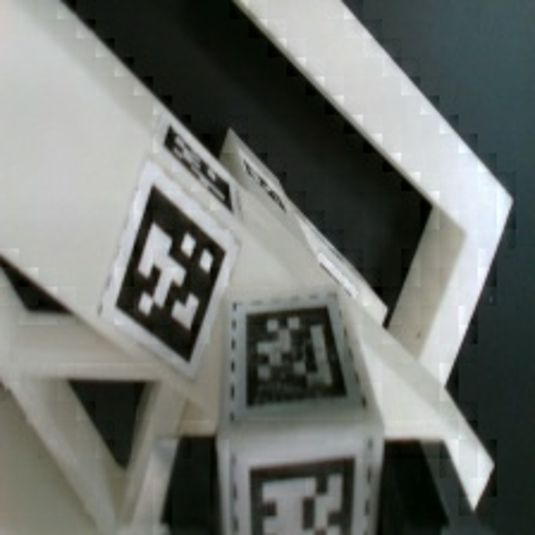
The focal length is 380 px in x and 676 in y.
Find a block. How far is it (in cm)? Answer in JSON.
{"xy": [299, 438], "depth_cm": 6.6}
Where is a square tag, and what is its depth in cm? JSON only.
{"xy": [173, 263], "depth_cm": 9.2}
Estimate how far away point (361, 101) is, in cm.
16.7
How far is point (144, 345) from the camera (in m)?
0.095
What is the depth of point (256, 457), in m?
0.066
